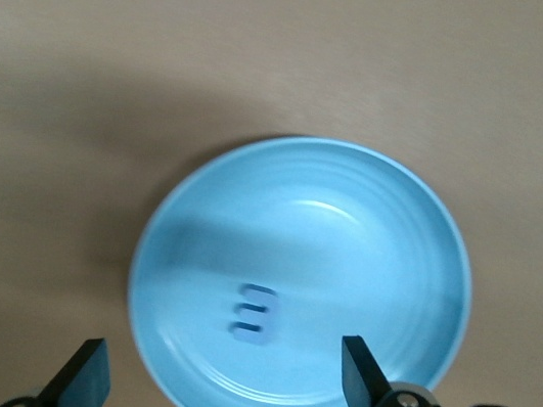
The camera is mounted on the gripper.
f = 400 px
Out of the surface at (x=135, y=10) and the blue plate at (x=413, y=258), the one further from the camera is the blue plate at (x=413, y=258).
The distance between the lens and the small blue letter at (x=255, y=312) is 24.4 centimeters.
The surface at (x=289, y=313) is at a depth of 25.0 centimeters.
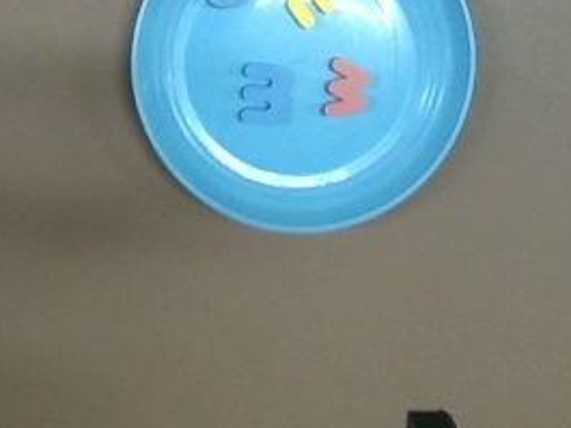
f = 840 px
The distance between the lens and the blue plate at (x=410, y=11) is 48.9 centimeters.
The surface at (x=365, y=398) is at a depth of 55.2 centimeters.
